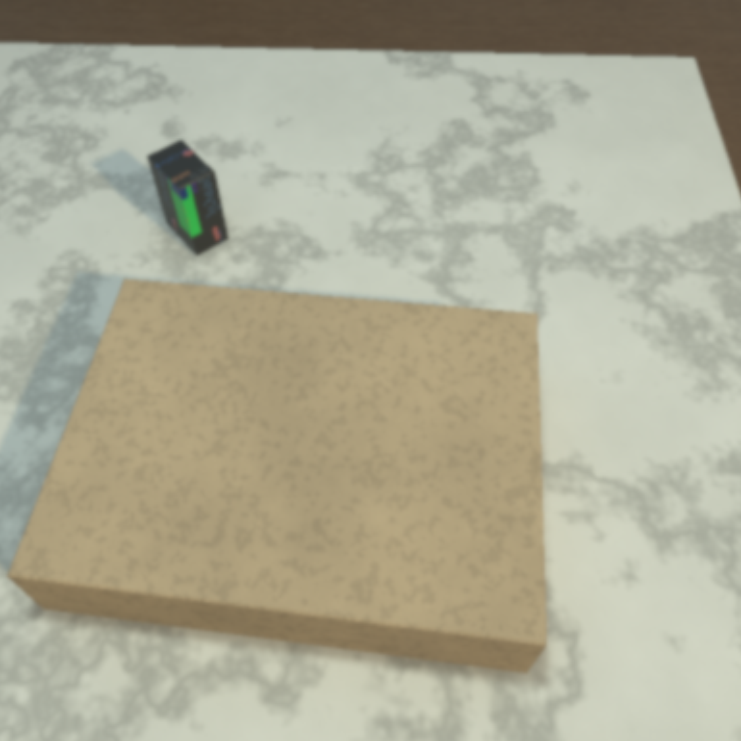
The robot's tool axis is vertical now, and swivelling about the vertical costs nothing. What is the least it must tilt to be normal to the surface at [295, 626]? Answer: approx. 90°
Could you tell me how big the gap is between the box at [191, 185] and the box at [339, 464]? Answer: approx. 5.4cm
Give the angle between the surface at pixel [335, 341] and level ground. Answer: approx. 0°
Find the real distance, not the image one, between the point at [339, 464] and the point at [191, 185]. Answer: approx. 17.8cm
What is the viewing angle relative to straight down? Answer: approx. 34°
